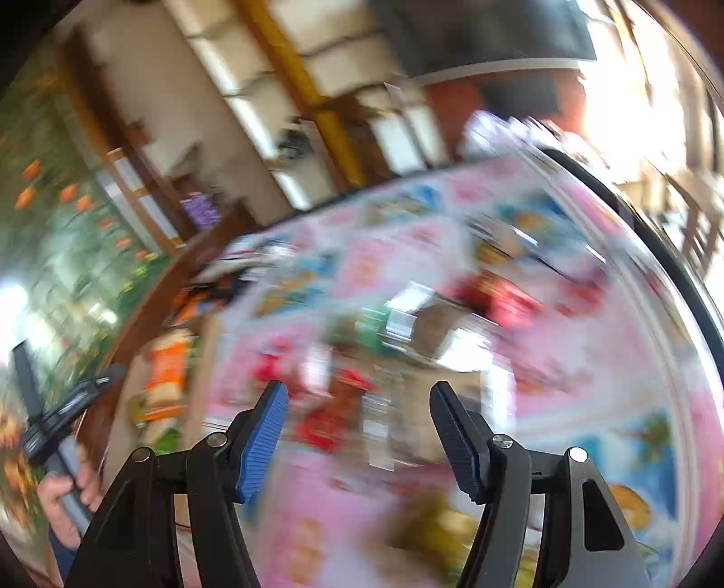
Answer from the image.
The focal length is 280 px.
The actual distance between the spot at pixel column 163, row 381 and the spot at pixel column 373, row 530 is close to 28.6 cm.
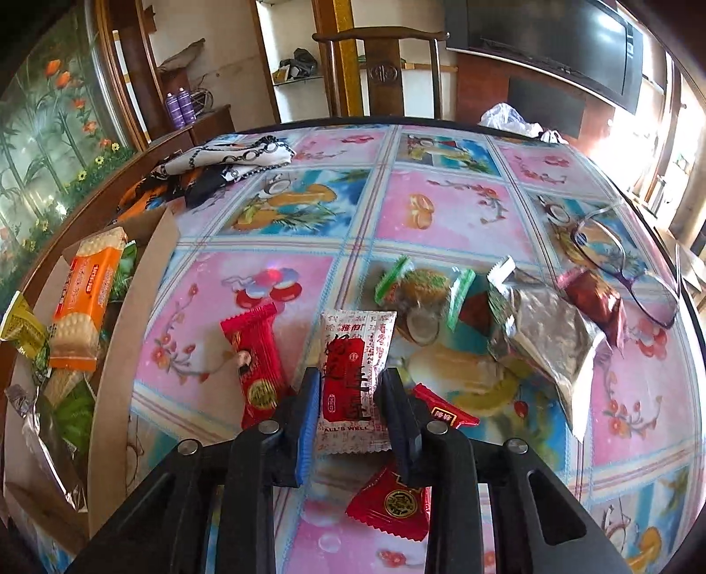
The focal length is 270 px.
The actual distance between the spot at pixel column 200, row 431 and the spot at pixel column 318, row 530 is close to 8.1 cm.
